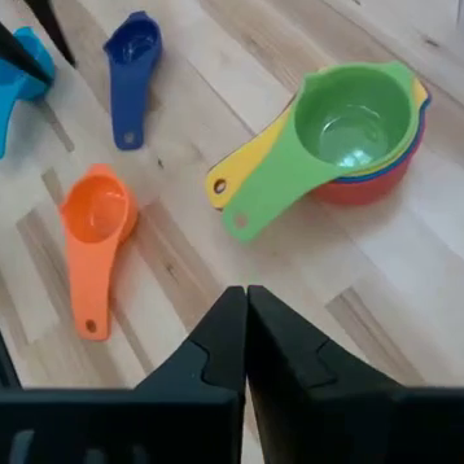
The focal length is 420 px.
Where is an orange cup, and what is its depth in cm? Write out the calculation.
Pixel: (97, 210)
Endpoints: (98, 165), (98, 340)
Size in pixels = 340 - 165 = 175 px
True size ~ 13.9 cm
Depth = focal length * true size / size in pixels = 420 * 13.9 / 175 = 33.4 cm
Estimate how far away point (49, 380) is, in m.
0.335
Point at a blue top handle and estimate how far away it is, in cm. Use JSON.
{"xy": [135, 43], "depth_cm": 40.2}
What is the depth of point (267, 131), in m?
0.271
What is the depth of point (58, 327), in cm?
34.8
